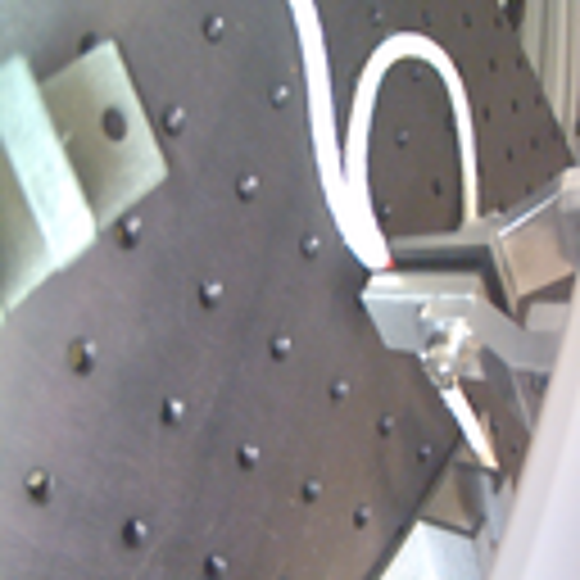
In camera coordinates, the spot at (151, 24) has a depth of 111 mm.
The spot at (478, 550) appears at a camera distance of 145 mm.
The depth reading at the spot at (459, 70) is 194 mm.
